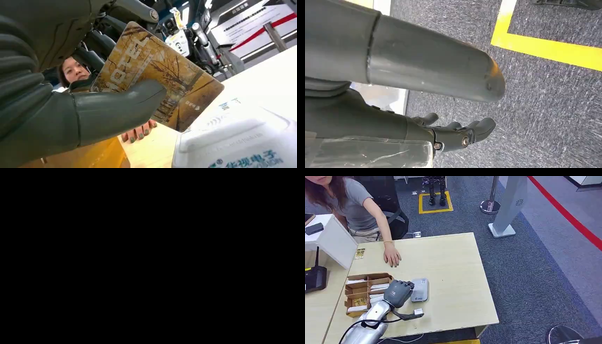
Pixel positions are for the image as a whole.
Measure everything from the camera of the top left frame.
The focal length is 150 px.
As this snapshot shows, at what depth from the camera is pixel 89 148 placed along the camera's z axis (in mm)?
148

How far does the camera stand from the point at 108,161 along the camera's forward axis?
0.17 m

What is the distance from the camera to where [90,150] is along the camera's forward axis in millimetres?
149

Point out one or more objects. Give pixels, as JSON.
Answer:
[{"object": "golden-brown hotel card", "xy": [157, 77]}]

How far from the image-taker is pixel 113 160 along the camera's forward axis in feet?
0.57
